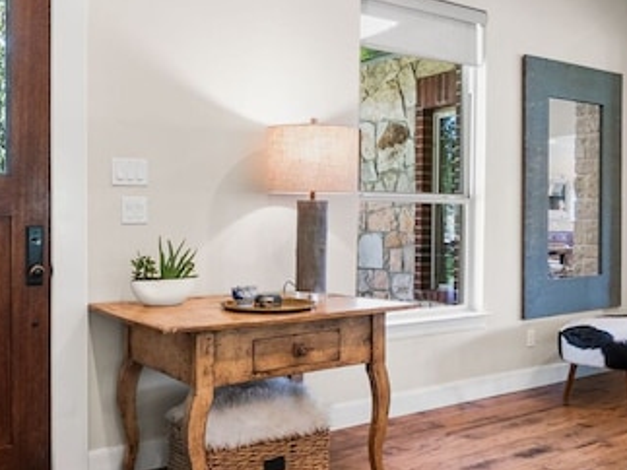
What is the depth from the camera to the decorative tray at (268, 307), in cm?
276.8
